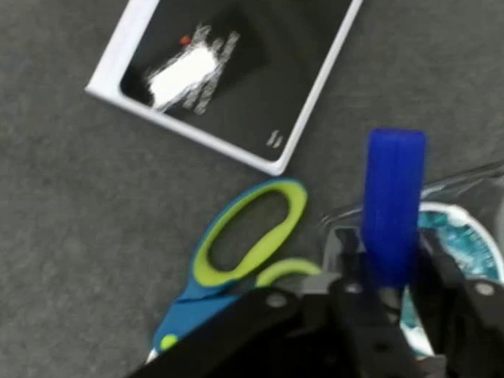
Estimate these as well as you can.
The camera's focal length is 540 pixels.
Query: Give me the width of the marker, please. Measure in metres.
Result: 0.017m
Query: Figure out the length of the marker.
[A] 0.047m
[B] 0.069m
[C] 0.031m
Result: A
